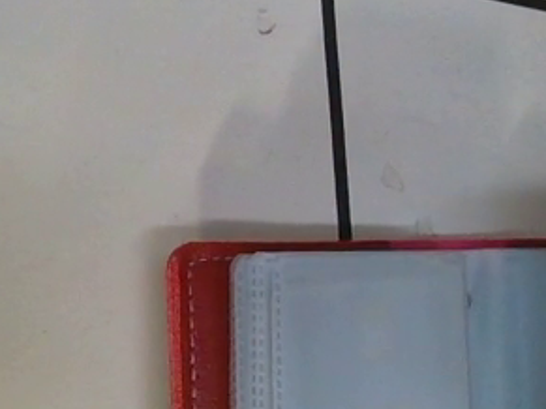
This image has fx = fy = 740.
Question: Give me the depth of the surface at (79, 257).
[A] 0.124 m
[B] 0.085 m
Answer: [A]

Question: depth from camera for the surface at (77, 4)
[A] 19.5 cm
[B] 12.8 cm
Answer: [B]

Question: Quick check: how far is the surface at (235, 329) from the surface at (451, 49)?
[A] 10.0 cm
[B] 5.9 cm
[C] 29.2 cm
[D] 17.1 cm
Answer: [A]

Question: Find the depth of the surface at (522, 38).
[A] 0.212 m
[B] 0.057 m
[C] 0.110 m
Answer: [A]

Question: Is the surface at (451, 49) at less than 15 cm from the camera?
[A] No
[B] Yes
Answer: [A]

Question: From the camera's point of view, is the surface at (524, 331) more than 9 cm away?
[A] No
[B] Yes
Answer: [B]

